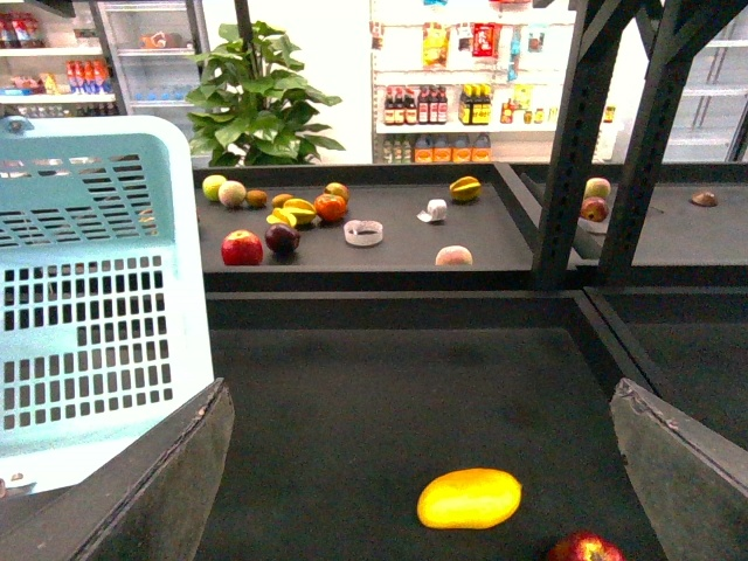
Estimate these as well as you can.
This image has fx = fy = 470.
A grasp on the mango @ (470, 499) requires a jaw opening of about 6.4 centimetres.
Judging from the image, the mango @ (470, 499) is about 11.8 centimetres long.
